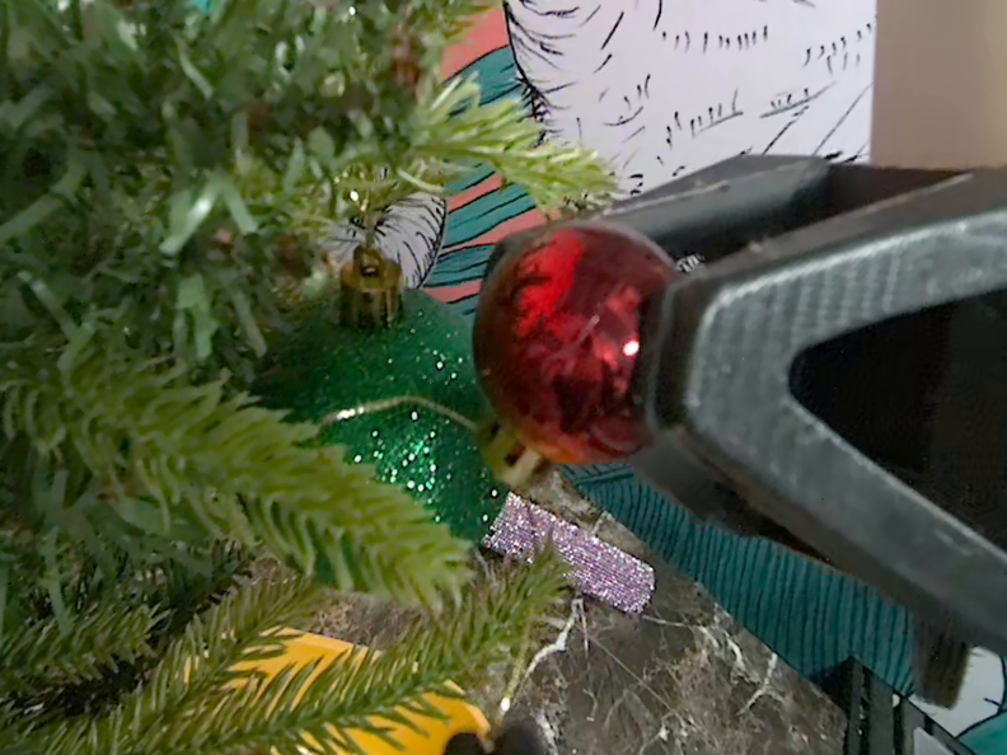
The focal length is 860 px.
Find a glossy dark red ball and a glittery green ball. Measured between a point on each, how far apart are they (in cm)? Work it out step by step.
Glossy dark red ball: at (566, 298), depth ≈ 9.9 cm
Glittery green ball: at (397, 361), depth ≈ 15.5 cm
Offset across the image ≈ 2.8 cm
Depth offset = 15.5 - 9.9 = 5.6 cm
Straight-line distance = sqrt(offset across the image^2 + depth offset^2) = sqrt(2.8^2 + 5.6^2) = 6.3 cm
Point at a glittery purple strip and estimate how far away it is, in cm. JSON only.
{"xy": [608, 573], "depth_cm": 62.7}
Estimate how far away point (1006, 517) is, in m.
0.111
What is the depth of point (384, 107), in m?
0.096
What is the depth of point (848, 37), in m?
0.631
